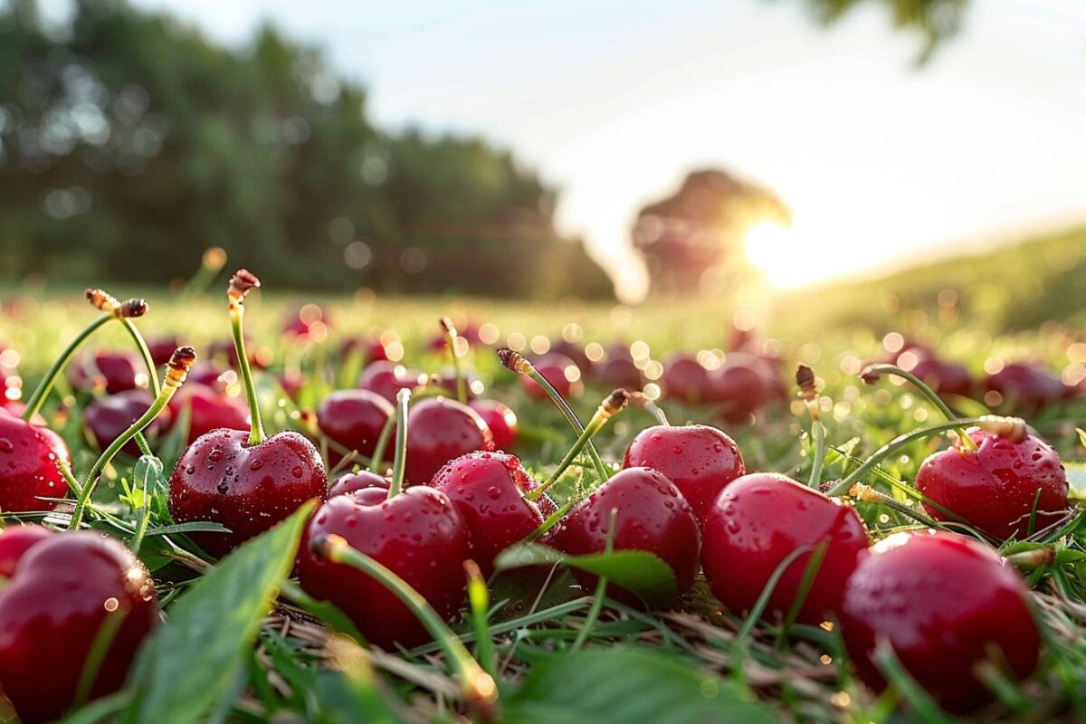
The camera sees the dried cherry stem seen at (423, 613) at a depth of 15.5 centimetres.
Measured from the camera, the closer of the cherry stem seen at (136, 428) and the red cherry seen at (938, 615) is the red cherry.
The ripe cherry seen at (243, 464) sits 20.5 centimetres from the camera.
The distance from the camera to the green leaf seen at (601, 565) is 17.8 centimetres.
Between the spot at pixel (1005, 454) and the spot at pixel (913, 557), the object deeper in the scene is the spot at pixel (1005, 454).
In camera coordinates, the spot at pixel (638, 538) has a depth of 18.7 centimetres.
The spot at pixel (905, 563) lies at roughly 16.5 centimetres from the camera.
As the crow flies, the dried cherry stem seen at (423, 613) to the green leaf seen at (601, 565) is 3.2 centimetres.
